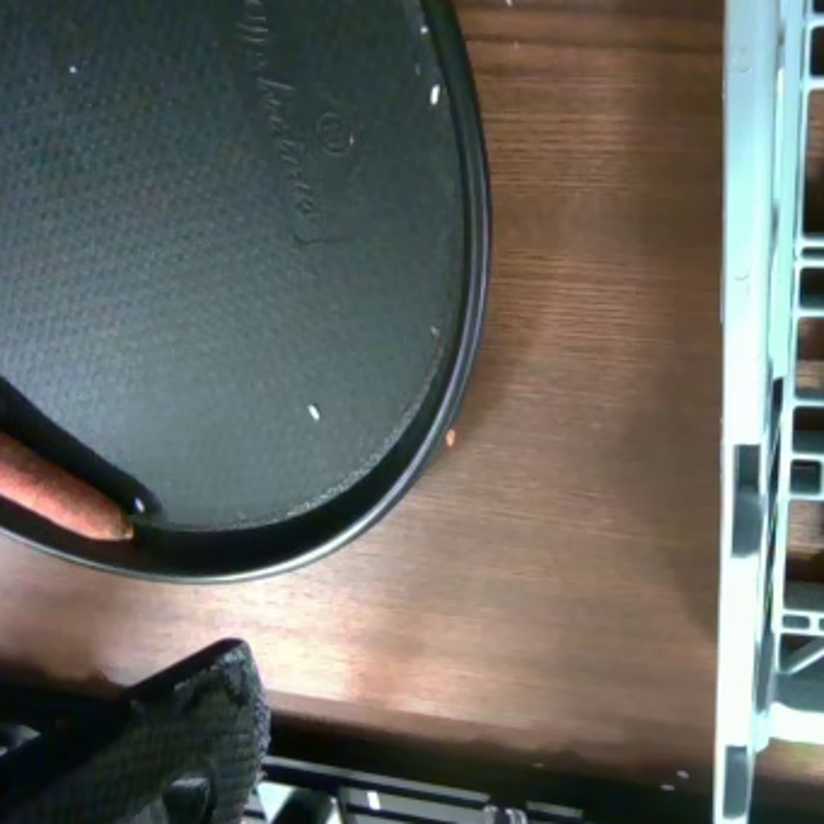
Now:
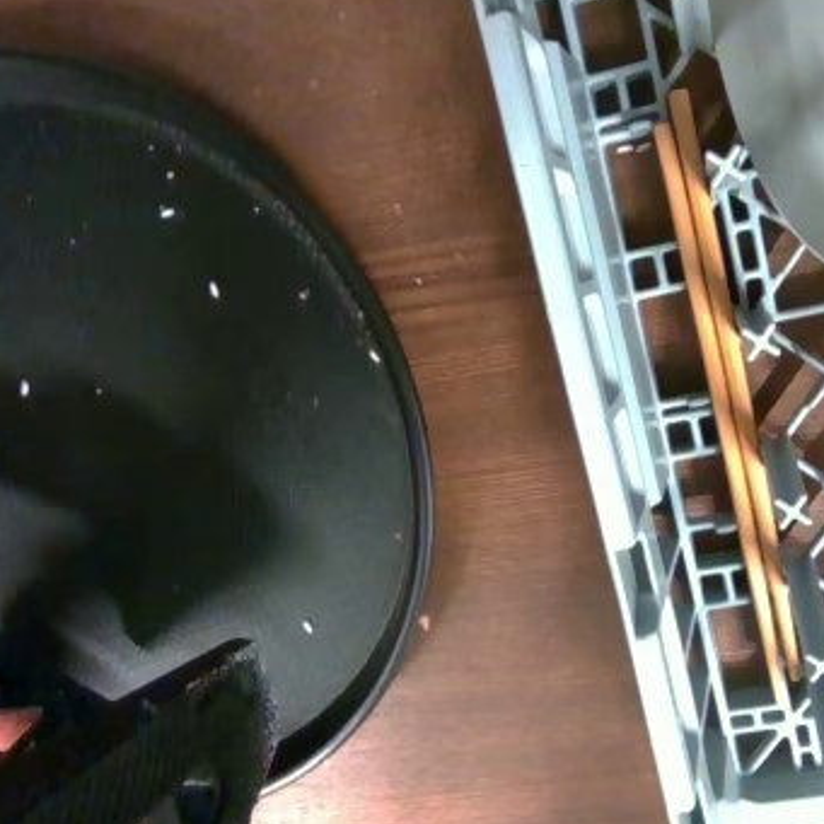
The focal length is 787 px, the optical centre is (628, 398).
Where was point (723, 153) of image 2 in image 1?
out of view
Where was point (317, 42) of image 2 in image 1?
out of view
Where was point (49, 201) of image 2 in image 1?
out of view
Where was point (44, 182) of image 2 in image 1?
out of view
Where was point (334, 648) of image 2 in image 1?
[343, 440]
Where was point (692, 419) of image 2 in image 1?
out of view
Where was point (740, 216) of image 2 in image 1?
out of view
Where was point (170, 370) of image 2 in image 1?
[168, 63]
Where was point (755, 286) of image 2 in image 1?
out of view
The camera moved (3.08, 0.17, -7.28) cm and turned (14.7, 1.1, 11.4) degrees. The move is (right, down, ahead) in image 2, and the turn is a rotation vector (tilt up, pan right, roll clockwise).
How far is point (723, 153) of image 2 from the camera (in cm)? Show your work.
Match in image 1: out of view, so can't triangulate
Estimated depth ≈ 30.5 cm
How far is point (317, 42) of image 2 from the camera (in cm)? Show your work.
Match in image 1: out of view, so can't triangulate
Estimated depth ≈ 32.5 cm
